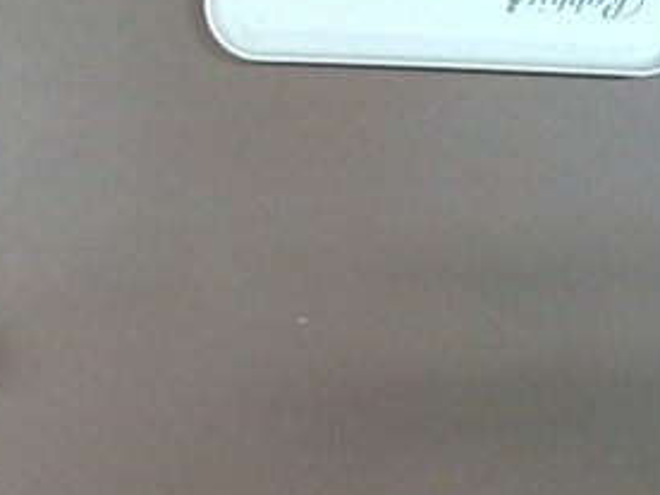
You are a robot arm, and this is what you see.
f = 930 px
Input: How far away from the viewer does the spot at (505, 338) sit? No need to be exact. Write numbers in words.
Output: six hundred twenty-five millimetres
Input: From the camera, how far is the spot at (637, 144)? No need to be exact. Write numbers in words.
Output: six hundred twenty-eight millimetres
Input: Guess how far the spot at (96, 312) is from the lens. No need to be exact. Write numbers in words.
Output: five hundred eighty-five millimetres
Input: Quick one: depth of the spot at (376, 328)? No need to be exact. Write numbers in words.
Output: six hundred twelve millimetres
